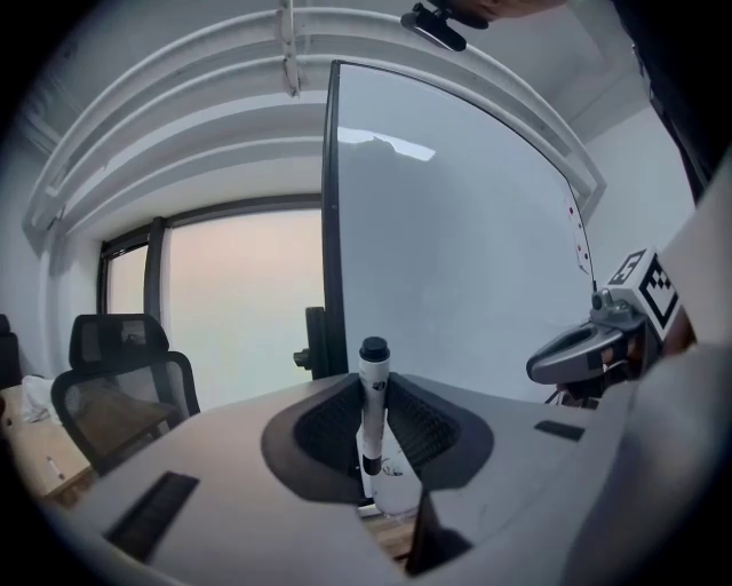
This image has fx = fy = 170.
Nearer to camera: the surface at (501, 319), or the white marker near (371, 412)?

the white marker near (371, 412)

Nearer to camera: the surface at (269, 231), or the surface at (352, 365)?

the surface at (352, 365)

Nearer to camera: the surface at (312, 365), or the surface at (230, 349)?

the surface at (312, 365)

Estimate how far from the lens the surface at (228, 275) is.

0.829m

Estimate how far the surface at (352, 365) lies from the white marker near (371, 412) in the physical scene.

0.094m

